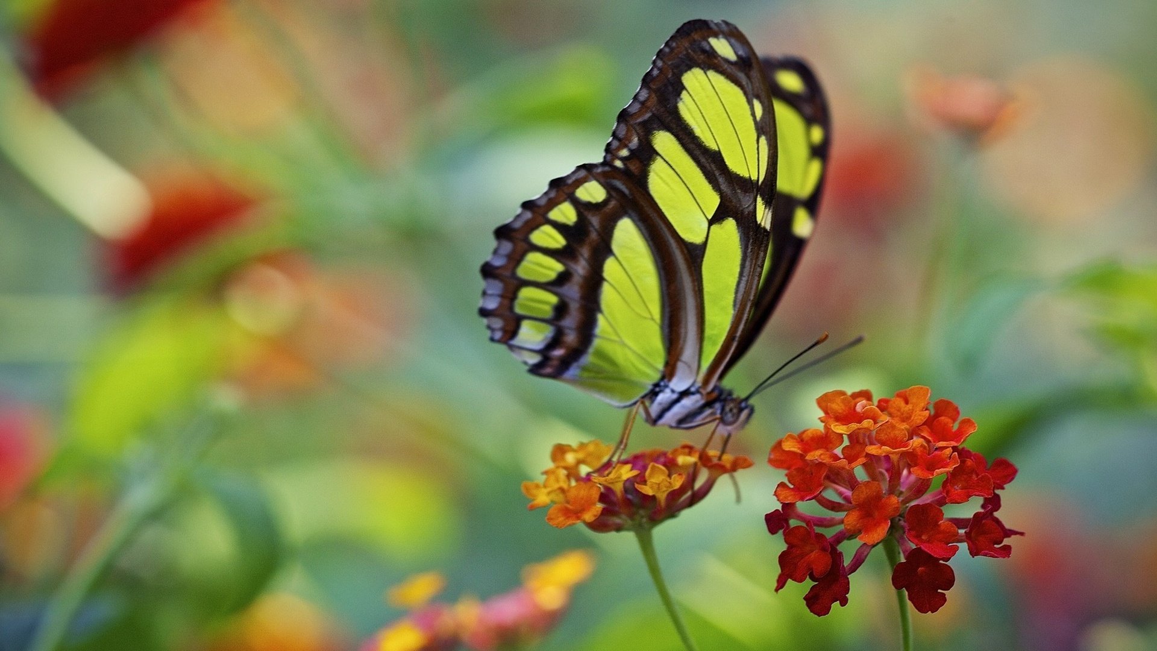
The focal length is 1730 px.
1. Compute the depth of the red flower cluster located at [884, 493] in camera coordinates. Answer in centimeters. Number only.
18.6
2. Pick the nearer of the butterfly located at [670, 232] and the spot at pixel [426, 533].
butterfly located at [670, 232]
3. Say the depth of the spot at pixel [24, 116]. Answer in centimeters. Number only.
33.6
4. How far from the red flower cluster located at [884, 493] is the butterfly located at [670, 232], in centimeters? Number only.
5.7
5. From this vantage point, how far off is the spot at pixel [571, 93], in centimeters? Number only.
31.2
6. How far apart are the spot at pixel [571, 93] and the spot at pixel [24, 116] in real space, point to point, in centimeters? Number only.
10.9
